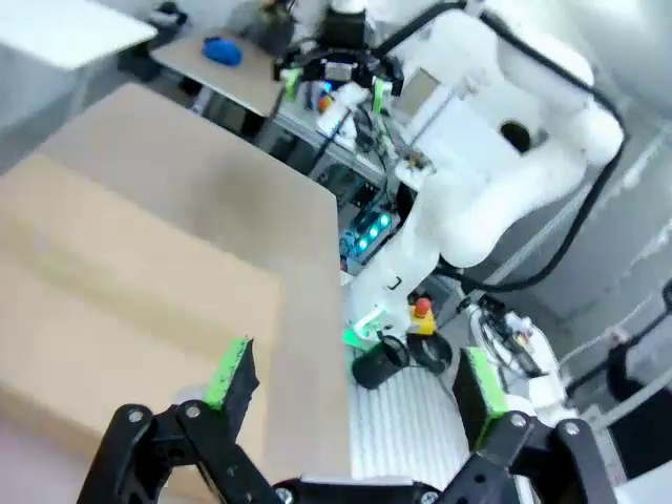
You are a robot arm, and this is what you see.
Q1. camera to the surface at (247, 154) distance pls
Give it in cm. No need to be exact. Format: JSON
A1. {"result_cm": 83}

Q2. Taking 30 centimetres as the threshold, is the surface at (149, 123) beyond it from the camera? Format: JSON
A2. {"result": true}

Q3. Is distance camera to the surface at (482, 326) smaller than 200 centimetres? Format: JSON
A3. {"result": true}

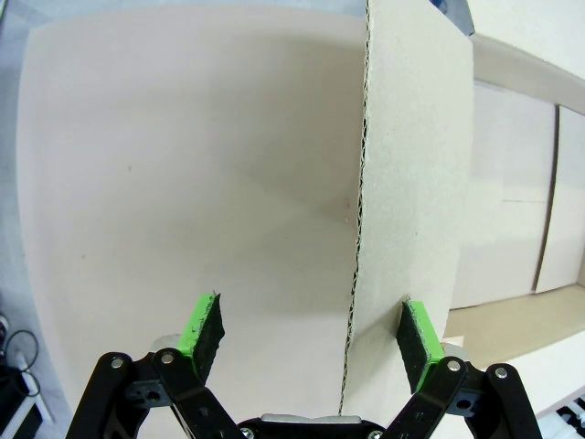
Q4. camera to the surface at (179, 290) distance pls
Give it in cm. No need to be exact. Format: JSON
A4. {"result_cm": 29}

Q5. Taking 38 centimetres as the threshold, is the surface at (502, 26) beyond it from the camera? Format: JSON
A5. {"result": false}

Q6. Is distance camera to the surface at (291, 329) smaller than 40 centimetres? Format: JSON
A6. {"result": true}

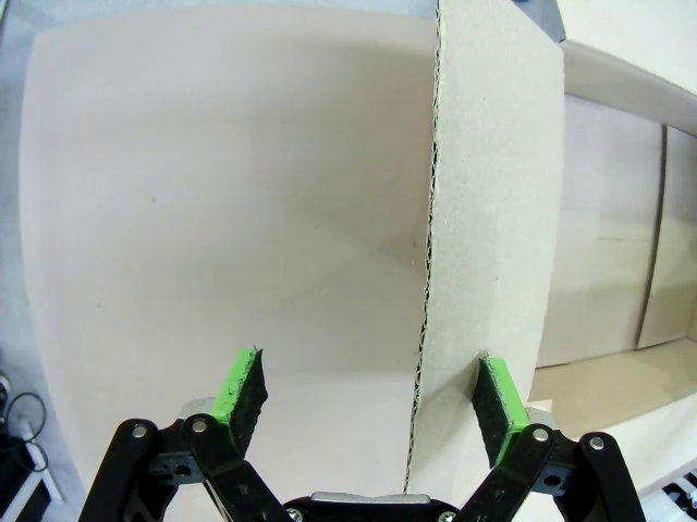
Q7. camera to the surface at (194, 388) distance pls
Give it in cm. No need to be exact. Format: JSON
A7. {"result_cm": 29}

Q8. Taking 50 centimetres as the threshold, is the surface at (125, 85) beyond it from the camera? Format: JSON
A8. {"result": false}

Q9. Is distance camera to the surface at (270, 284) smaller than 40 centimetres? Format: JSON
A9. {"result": true}

